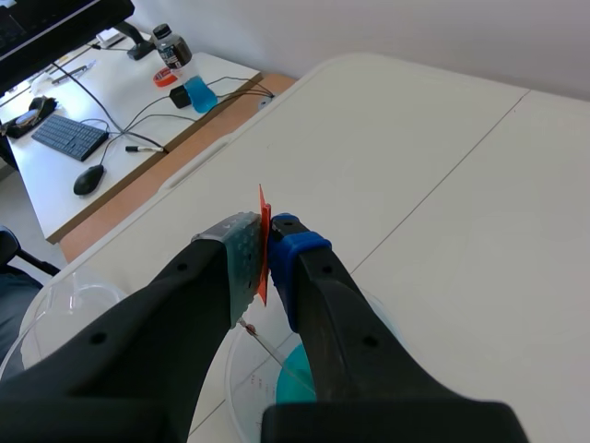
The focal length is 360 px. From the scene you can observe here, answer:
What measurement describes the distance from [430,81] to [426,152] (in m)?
0.116

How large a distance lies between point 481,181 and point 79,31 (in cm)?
128.8

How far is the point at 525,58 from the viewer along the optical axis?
47.8cm

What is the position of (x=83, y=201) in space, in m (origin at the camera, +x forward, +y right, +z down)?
(0.887, -0.538, -0.044)

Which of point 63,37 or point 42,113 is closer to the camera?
point 63,37

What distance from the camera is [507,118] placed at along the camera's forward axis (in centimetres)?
35.1

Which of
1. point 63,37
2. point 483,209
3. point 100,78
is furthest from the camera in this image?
point 100,78

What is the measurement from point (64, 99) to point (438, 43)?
4.520 ft

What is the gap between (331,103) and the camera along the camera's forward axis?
45.2 cm

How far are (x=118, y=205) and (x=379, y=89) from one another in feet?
2.223

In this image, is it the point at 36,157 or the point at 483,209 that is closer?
the point at 483,209

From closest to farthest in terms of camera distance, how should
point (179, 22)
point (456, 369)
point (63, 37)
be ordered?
point (456, 369), point (63, 37), point (179, 22)

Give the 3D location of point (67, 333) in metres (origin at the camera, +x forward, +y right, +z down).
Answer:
(0.354, -0.231, 0.113)

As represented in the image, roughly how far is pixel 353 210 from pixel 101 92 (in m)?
1.289

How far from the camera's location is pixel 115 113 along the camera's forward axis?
3.734ft

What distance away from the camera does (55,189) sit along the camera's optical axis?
3.170ft

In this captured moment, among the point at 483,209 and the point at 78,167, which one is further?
the point at 78,167

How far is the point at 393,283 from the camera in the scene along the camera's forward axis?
0.287 m

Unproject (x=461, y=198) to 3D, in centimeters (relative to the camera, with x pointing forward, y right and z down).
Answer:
(31.4, 14.1, -1.8)

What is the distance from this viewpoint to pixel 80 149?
1.038 m

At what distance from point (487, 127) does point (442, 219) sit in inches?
4.63

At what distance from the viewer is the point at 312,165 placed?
39.6 cm

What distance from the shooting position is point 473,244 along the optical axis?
28.7 centimetres
